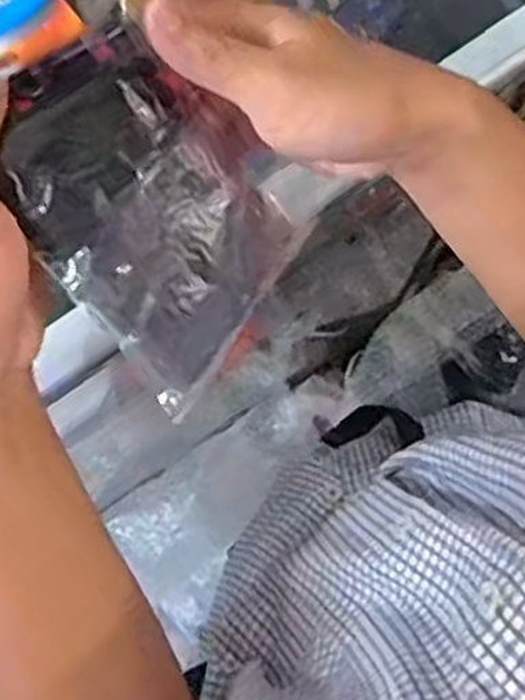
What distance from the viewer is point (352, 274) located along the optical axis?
1191mm

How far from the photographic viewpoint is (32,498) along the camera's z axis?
358 millimetres

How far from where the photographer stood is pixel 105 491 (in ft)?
3.537

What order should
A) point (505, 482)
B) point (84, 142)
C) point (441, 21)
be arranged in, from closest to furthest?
point (84, 142)
point (505, 482)
point (441, 21)

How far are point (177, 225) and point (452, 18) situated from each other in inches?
13.09

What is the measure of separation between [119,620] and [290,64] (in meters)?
0.239

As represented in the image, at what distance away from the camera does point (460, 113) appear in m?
0.351

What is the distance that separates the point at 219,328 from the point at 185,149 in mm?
75

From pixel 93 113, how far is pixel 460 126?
145mm

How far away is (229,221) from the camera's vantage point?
364 millimetres

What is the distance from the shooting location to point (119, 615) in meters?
0.391

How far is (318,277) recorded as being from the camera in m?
1.197

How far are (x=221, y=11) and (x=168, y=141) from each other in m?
0.055

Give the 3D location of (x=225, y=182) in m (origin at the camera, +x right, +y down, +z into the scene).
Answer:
(-0.015, -0.069, 0.359)

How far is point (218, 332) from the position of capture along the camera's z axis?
0.369m

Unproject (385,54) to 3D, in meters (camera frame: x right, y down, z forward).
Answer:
(0.049, -0.118, 0.346)

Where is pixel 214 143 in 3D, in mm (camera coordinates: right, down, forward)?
(-20, -84, 356)

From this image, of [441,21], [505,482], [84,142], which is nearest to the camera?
[84,142]

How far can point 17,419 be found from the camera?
34.7 cm

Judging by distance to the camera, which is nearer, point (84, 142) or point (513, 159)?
point (84, 142)

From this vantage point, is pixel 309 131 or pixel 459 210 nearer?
pixel 309 131

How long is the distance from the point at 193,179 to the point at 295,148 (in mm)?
42

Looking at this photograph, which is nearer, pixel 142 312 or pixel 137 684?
pixel 142 312
